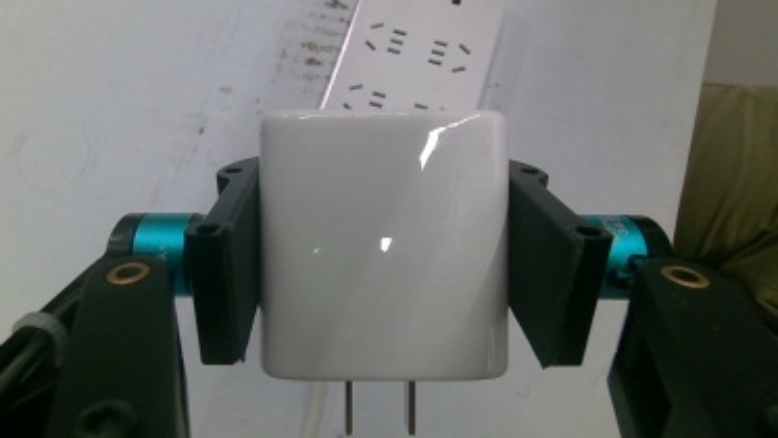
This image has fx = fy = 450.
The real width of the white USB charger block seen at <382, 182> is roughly 0.05 metres.
